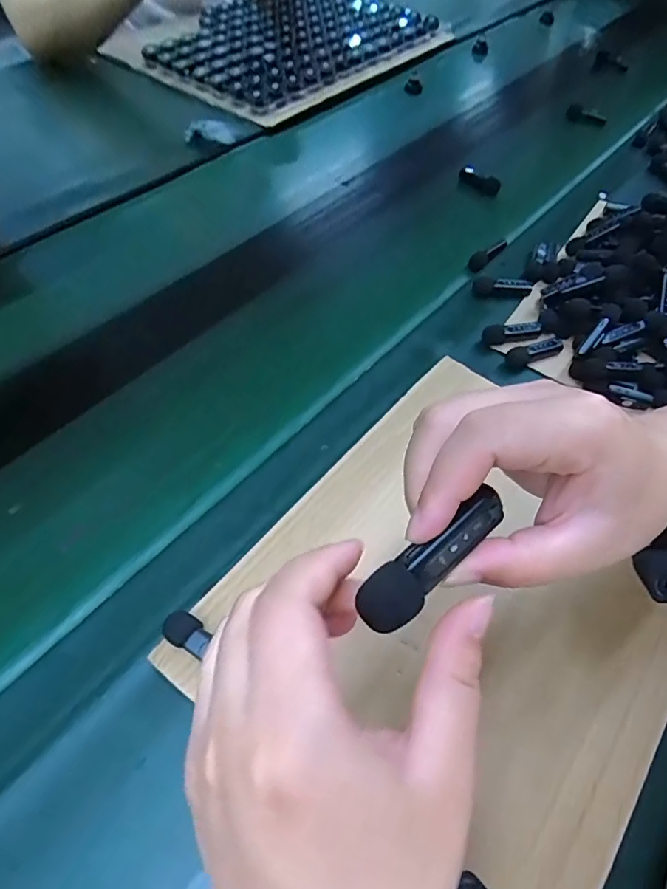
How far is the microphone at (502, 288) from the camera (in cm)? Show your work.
Edges: (471, 286), (532, 288)
Real size across the line of sight ≈ 6.8 cm
Size in the image = sqrt((532 - 471)^2 + (288 - 286)^2) = 61 px
Focal length ≈ 530 px
Distance = focal length * real size / size in the image = 530 * 6.8 / 61 = 59.1 cm
